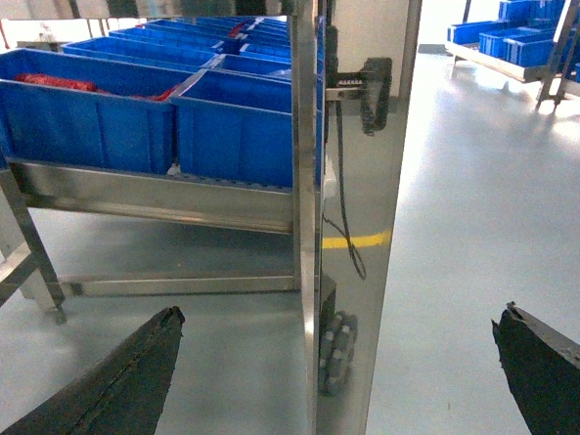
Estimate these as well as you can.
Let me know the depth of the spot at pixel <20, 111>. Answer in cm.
83.2 cm
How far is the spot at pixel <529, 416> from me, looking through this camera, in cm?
8.6 cm
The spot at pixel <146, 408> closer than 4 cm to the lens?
no
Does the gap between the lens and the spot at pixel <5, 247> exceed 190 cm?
no
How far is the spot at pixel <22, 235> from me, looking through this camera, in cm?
78.5 cm
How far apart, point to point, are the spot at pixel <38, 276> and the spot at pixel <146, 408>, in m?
0.884 m
